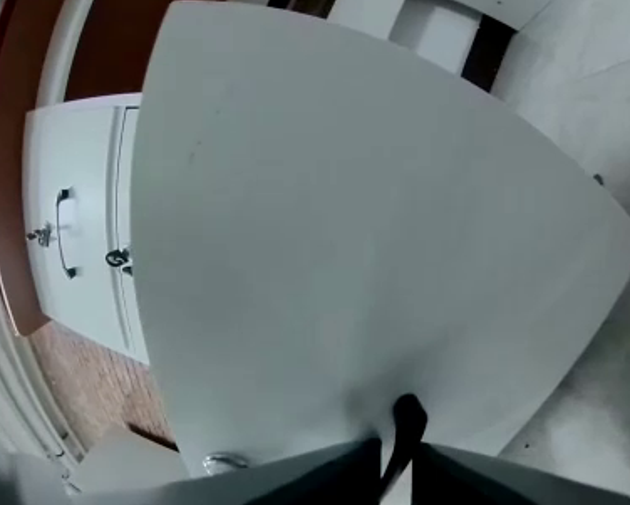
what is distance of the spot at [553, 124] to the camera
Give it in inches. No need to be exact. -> About 10in
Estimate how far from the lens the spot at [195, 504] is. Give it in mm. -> About 45mm
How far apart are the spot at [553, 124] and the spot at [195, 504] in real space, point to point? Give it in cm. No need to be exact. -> About 48cm
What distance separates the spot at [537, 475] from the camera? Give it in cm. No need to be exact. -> About 3cm
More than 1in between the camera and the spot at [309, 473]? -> Yes
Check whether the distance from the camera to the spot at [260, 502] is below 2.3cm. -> No
